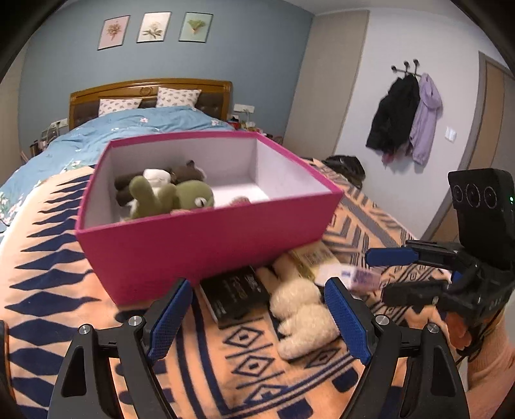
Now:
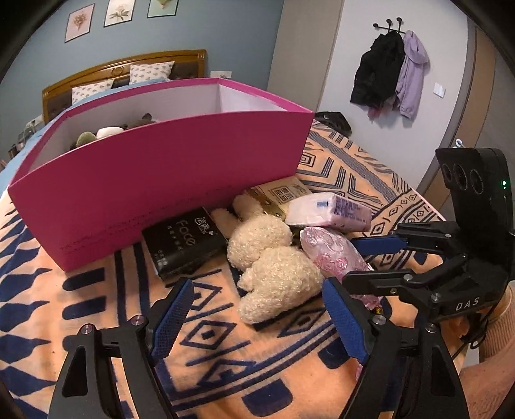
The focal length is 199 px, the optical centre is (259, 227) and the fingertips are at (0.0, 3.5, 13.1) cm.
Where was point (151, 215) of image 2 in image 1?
[206, 269]
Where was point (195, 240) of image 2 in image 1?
[246, 294]
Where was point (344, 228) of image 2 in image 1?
[359, 292]
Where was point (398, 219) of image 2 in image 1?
[400, 277]
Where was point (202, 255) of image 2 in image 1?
[249, 305]
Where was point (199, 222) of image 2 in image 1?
[249, 279]
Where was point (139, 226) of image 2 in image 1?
[196, 277]
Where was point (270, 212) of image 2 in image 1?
[304, 275]
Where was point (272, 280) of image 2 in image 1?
[307, 329]
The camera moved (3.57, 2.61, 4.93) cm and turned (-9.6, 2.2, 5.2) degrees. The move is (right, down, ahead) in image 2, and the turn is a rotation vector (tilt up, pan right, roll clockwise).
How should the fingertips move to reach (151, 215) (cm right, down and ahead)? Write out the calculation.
Match in image 1: (206, 269)
Lens distortion: too large to triangulate
Estimated depth ≈ 15.3 cm
Right of the camera ≈ -9.3 cm
Down from the camera ≈ -1.1 cm
From the fingertips = (right, down, depth) − fingertips = (-9.3, -1.1, 15.3) − (0.0, 3.5, 13.1) = (-9.3, -4.6, 2.2) cm
Between the fingers? no
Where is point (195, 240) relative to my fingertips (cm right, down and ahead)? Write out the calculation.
Match in image 1: (246, 294)
Lens distortion: small
Corrected for the turn = (246, 294) rotated by (9.6, -2.2, -5.2) degrees = (243, 260)
Shift in x = 243 − 195 = 48 px
Pixels from centre = 243 − 259 = -16 px
Depth = (focal length × move right − pixels from centre × move ahead) / shift = (199 × 3.57 − (-16) × 4.93) / 48 = (710.43 − (-78.88)) / 48 = 789.31 / 48 = 16.4 cm
Right of the camera ≈ -5.5 cm
Down from the camera ≈ 1.0 cm
From the fingertips = (right, down, depth) − fingertips = (-5.5, 1.0, 16.4) − (0.0, 3.5, 13.1) = (-5.5, -2.5, 3.3) cm
Between the fingers? no
